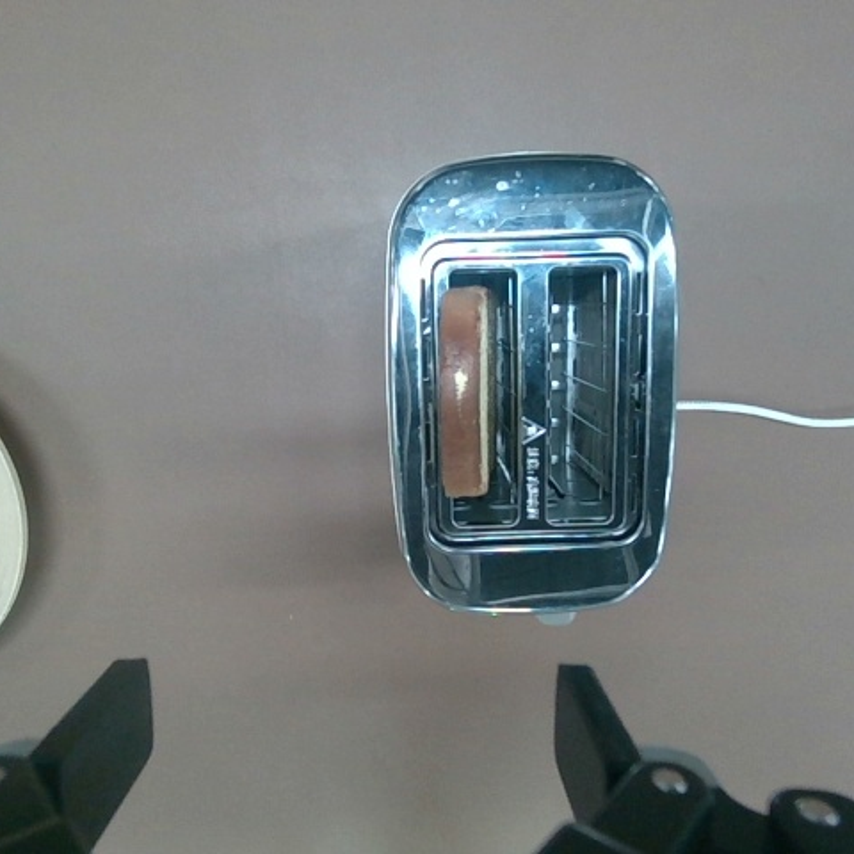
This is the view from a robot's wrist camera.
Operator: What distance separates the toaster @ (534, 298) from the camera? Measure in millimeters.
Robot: The camera is 356mm from the toaster @ (534, 298).
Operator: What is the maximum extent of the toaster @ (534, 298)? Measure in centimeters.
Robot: Estimated 24.4cm.
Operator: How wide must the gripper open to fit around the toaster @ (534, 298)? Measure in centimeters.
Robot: Around 15.3cm across.
